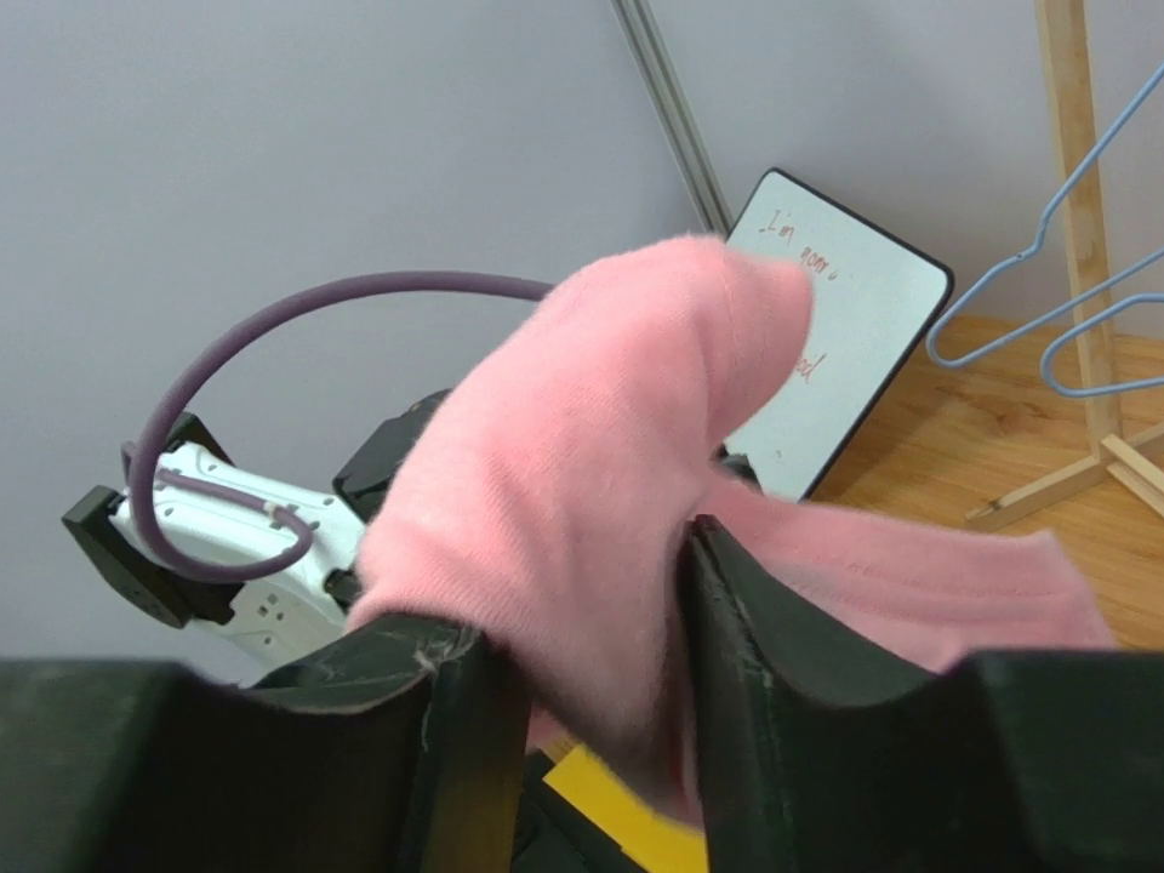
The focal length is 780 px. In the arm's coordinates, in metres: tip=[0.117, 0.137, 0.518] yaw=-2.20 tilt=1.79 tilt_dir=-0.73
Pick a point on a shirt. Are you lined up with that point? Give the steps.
Shirt: at (606, 420)
Spot straight below the gripper: (605, 523)
Error right in the picture ≈ 0.015 m
Error up in the picture ≈ -0.012 m (measured in the arm's xy plane; from this camera angle, the point appears above the landing spot)
Picture right, in the arm's axes = (cos(yaw), sin(yaw)) = (cos(-2.20), sin(-2.20)) = (-0.589, -0.808)
Picture up, in the arm's axes = (-sin(yaw), cos(yaw)) = (0.808, -0.589)
Move = error right × picture right + error up × picture up = 0.015 × (-0.589, -0.808) + (-0.012) × (0.808, -0.589) = (-0.019, -0.005) m
Goal = tip + move = (0.117, 0.137) + (-0.019, -0.005) = (0.098, 0.132) m
Length of the move = √((-0.019)² + (-0.005)²) = 0.01965 m
Lined up (within 0.02 m)? 0.01965 < 0.02, so yes
